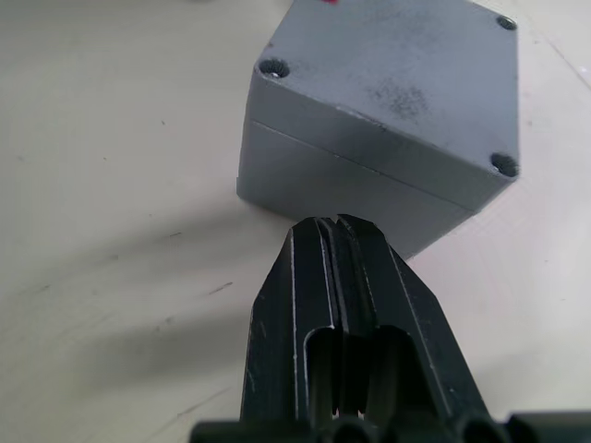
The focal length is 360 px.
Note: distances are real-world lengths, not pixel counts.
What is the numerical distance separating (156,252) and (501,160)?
0.09m

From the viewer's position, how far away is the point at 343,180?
98 millimetres

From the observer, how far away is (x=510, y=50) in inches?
4.53

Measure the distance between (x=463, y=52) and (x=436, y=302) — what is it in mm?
79

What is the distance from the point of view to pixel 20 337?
0.281 ft

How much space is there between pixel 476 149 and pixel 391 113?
0.02m

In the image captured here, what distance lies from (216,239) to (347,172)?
0.04 m

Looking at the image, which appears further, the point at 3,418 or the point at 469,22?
the point at 469,22

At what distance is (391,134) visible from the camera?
0.08 metres

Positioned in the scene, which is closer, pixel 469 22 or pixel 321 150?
pixel 321 150

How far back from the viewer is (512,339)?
0.11 metres

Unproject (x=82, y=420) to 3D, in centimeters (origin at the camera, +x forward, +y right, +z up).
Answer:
(8.0, -4.8, -4.5)

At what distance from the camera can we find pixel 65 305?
0.300 feet

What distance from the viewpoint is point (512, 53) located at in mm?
114

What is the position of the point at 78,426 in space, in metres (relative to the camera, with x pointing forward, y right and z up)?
(0.080, -0.049, -0.046)

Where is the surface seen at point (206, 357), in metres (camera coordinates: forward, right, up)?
(0.093, -0.023, -0.035)

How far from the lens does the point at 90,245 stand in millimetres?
100

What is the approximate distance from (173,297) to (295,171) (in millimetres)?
48

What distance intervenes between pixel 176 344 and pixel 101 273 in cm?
2.9

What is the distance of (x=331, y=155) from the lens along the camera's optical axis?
92 millimetres

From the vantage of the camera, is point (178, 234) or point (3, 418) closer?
point (3, 418)
